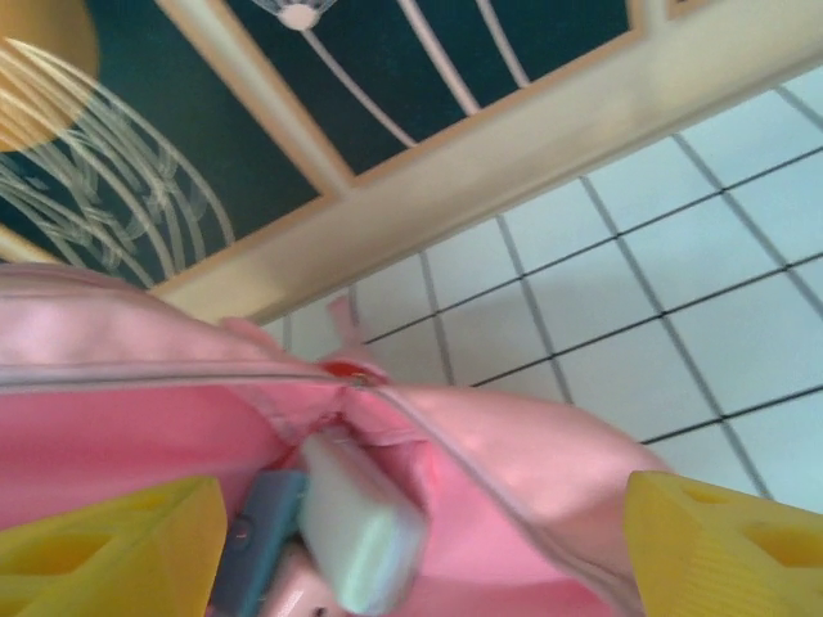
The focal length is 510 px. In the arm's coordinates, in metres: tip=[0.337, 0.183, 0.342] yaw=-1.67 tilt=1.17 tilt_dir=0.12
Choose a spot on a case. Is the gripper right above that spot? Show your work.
Case: pixel (361, 528)
Spot straight below the gripper: below the image
Error right in the image: about -0.135 m
Error up in the image: about 0.055 m
Image right, in the arm's axes = (cos(yaw), sin(yaw)) = (cos(-1.67), sin(-1.67)) = (-0.099, -0.995)
Image up, in the arm's axes = (-sin(yaw), cos(yaw)) = (0.995, -0.099)
Move = error right * image right + error up * image up = -0.135 * (-0.099, -0.995) + 0.055 * (0.995, -0.099) = (0.068, 0.129) m
Target = tip + move = (0.337, 0.183) + (0.068, 0.129) = (0.405, 0.312) m
Distance to move = sqrt(0.068^2 + 0.129^2) = 0.146 m
Lined up (within 0.02 m)? 0.146 >= 0.02, so no
